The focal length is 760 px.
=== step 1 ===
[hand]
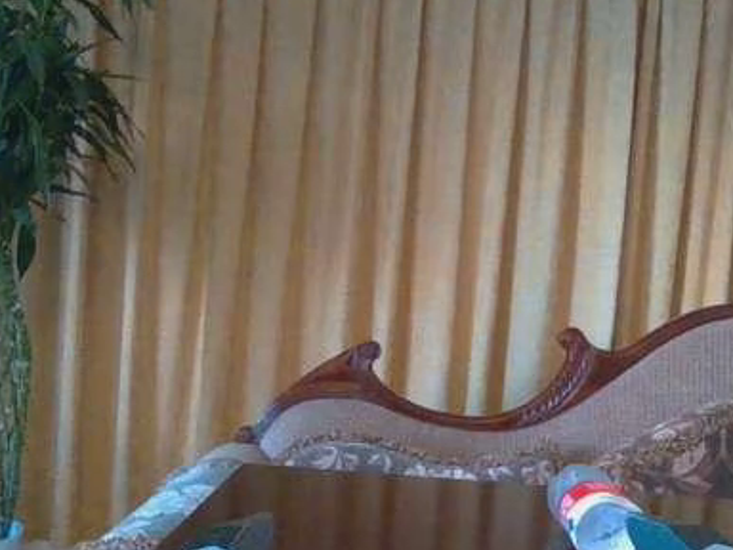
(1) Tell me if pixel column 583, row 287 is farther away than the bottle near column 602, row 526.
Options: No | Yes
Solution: Yes
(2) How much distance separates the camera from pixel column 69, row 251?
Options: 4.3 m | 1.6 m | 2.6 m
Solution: 2.6 m
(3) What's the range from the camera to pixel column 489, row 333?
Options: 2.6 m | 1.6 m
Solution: 2.6 m
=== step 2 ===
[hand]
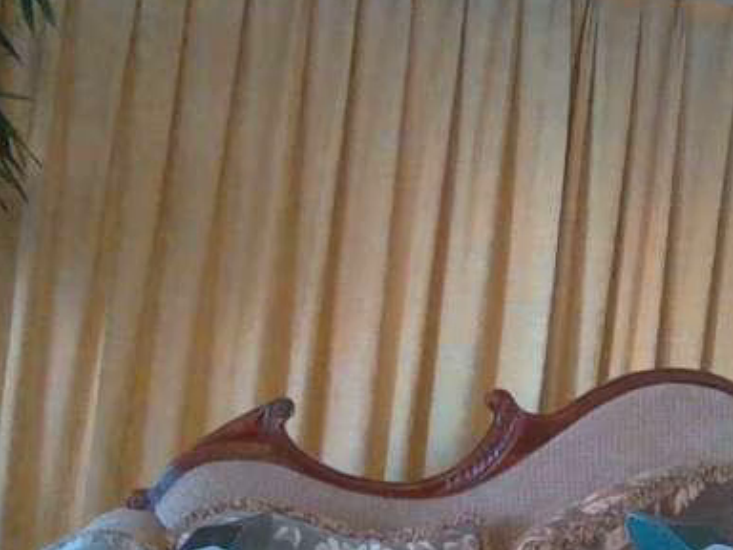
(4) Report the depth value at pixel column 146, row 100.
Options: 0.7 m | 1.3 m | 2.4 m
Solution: 2.4 m
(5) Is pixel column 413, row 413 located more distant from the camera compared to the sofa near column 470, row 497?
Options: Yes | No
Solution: Yes
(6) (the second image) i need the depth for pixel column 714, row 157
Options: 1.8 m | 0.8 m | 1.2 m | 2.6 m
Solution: 2.6 m
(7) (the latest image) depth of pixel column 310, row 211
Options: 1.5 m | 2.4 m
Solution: 2.4 m
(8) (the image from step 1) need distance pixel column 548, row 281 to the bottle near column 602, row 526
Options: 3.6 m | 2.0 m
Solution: 2.0 m
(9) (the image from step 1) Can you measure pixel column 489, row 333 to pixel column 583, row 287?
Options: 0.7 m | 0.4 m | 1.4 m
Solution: 0.4 m
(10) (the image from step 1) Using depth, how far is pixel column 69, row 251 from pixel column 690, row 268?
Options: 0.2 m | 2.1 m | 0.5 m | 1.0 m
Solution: 2.1 m
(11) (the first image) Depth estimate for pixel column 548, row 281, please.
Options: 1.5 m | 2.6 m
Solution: 2.6 m
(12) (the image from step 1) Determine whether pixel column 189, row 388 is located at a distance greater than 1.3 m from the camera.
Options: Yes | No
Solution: Yes
